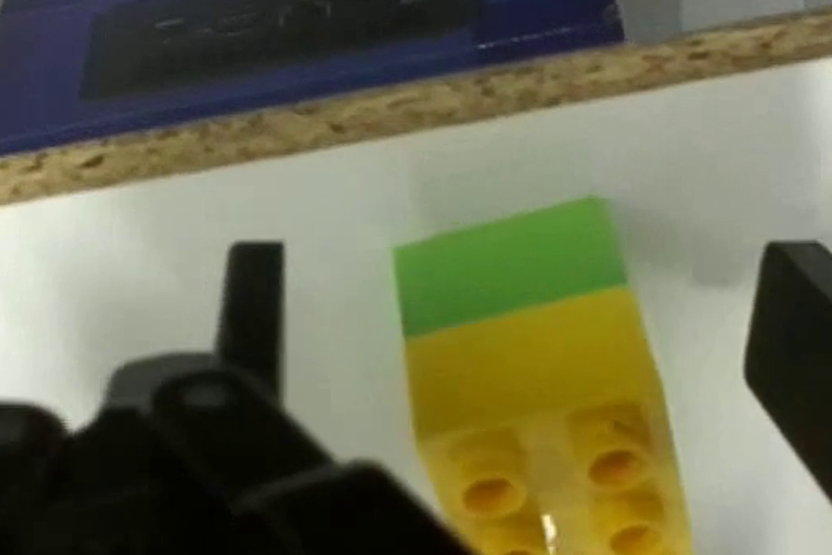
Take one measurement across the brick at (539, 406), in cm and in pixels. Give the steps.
Actual span ~ 3.1 cm
Edges: (413, 432), (661, 382)
Apparent span = sqrt((661 - 413)**2 + (432 - 382)**2) = 253 px
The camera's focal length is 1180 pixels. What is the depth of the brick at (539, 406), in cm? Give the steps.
Depth = focal length * actual span / apparent span = 1180 * 3.1 / 253 = 14.5 cm
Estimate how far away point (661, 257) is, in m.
0.17
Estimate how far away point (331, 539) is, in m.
0.09
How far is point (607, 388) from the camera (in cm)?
14.4
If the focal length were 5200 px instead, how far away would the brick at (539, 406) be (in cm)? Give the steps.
Depth = focal length * actual span / apparent span = 5200 * 3.1 / 253 = 63.7 cm
